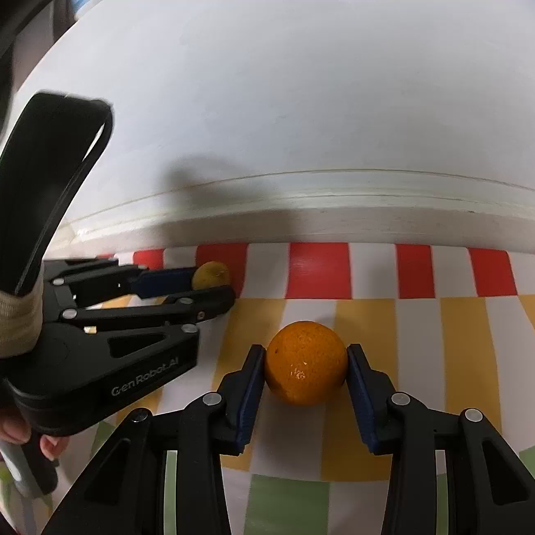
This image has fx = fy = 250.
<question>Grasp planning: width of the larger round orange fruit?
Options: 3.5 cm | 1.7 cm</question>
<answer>3.5 cm</answer>
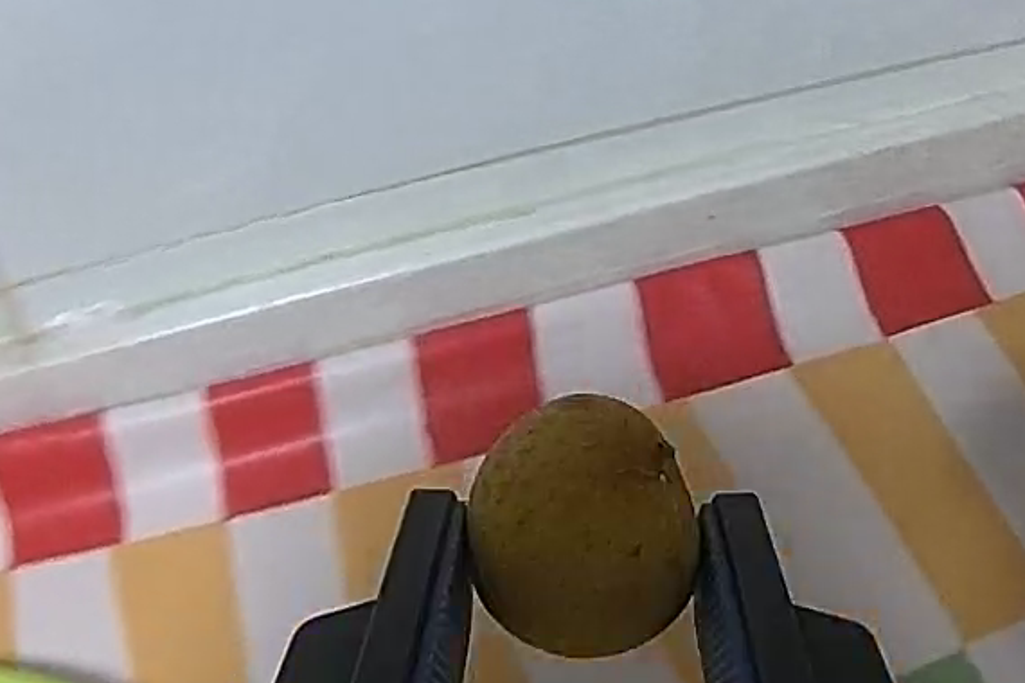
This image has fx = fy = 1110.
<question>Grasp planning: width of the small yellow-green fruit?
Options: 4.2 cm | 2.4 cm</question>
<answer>2.4 cm</answer>
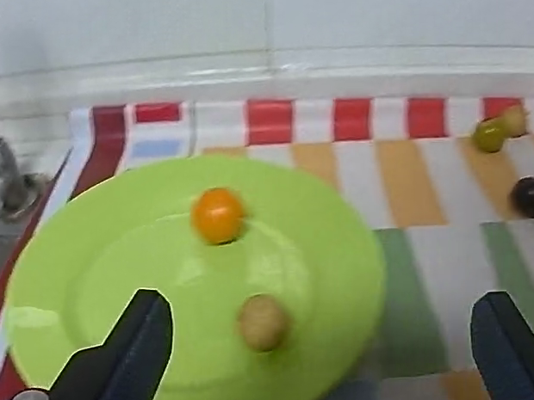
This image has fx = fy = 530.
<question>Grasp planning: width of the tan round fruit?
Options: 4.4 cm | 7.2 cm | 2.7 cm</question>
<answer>2.7 cm</answer>
